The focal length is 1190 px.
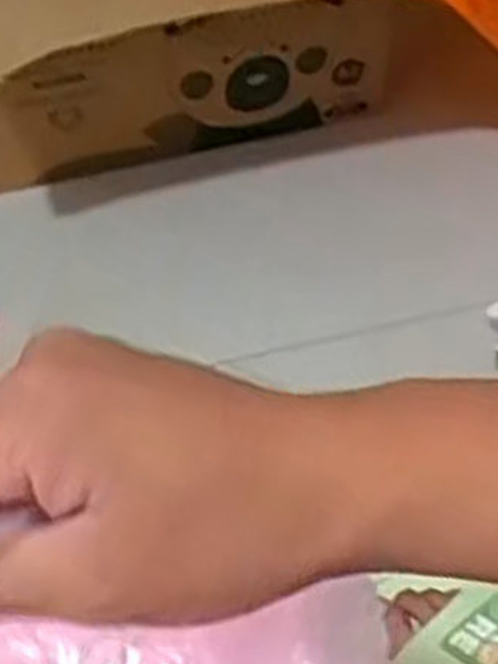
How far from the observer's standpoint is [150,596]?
0.254 meters

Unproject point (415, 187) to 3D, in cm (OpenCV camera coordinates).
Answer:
(15.2, -13.2, 108.3)

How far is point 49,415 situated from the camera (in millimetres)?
250

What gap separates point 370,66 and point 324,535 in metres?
0.873

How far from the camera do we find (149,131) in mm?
1079

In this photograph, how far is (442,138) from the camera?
1104 mm

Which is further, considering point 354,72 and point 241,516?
point 354,72

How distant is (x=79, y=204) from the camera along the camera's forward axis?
1069mm

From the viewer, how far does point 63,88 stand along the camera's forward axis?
3.308 ft

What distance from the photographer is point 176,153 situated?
1096 mm

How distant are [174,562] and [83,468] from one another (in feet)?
0.092

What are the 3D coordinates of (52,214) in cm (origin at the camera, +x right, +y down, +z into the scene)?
(-17.6, -10.5, 106.5)

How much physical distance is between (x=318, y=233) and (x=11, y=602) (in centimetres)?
82.9

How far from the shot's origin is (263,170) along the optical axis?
3.561ft

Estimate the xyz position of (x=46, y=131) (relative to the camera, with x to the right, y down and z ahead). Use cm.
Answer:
(-17.7, -17.6, 103.8)

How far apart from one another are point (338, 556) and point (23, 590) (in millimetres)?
68

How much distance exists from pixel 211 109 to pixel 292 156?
97 millimetres

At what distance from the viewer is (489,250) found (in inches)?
41.39
